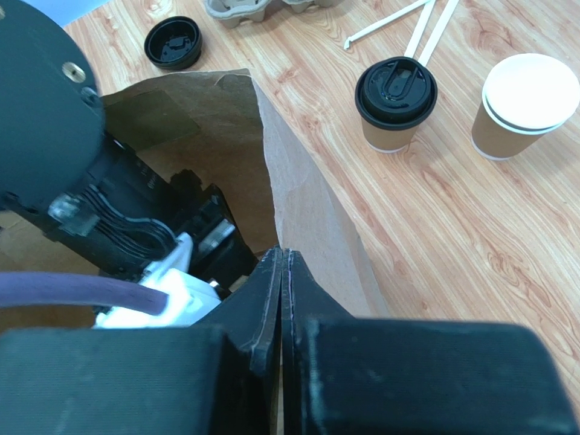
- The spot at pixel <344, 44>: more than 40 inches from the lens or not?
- no
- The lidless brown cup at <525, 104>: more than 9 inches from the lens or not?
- yes
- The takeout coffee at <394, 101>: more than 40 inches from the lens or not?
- no
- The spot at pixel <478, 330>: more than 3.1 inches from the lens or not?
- no
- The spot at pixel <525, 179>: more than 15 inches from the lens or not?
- yes
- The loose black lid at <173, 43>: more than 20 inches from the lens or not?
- yes
